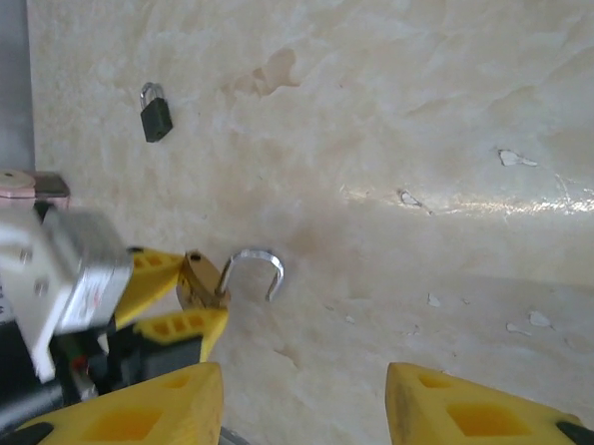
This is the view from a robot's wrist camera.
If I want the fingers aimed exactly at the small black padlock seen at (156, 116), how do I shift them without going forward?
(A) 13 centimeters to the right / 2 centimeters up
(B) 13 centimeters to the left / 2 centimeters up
(B) 13 centimeters to the left / 2 centimeters up
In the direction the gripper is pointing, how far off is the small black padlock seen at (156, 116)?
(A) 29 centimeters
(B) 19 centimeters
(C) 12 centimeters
(A) 29 centimeters
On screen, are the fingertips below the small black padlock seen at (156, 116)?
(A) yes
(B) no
(A) yes
